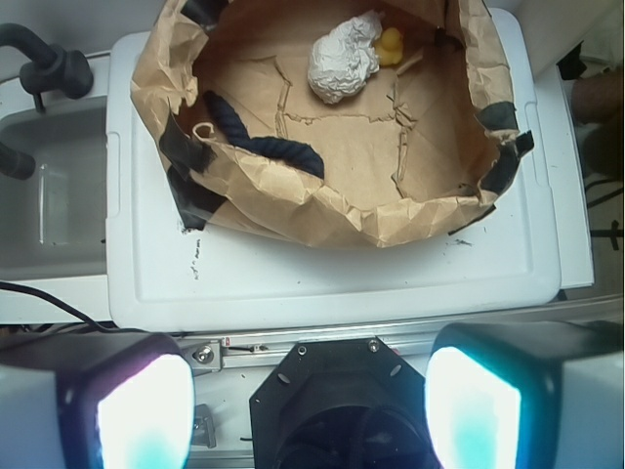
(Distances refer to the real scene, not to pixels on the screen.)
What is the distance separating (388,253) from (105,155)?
297 millimetres

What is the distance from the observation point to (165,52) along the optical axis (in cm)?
20.2

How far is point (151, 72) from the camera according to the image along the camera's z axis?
203 millimetres

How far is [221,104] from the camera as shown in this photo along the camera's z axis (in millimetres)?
276

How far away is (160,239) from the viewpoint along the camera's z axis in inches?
11.46

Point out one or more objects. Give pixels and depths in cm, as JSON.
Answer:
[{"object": "white lid", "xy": [322, 283], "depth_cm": 28.1}, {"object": "grey sink", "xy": [54, 194], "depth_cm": 32.8}, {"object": "white paper", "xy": [344, 61], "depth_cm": 26.4}]

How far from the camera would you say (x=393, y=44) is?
275mm

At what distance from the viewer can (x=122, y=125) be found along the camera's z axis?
0.992ft

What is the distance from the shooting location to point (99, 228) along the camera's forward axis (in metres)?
0.319

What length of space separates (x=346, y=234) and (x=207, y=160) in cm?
8.7

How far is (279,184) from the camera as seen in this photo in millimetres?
176

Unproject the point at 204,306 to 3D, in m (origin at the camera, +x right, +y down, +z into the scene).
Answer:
(-0.082, 0.059, 0.284)

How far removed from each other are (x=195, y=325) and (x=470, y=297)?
0.242 meters

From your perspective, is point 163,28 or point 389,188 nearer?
point 163,28

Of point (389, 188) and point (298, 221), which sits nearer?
point (298, 221)

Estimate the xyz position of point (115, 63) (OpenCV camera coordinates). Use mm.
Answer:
(-183, -178, 310)

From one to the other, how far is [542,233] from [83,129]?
1.514 ft
